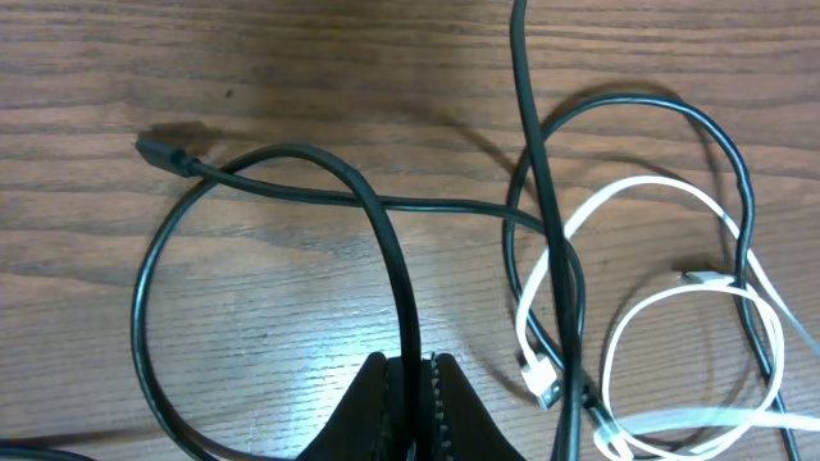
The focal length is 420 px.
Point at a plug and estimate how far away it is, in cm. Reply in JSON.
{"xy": [169, 158], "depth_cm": 15.3}
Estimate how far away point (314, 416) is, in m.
0.18
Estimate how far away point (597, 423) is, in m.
0.20
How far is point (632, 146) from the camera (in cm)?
19.8
